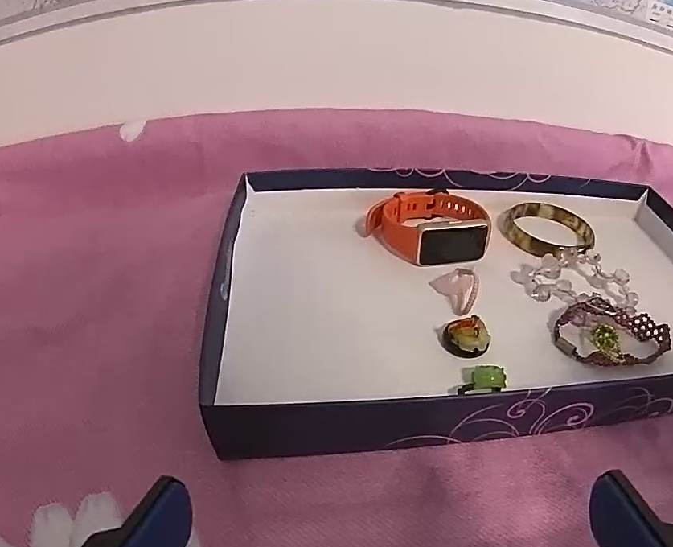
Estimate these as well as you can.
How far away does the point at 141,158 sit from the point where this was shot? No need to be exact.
0.36 metres
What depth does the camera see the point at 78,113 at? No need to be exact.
0.36 metres
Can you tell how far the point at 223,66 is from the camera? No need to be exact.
0.36 metres
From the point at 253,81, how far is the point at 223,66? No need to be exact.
0.03 metres
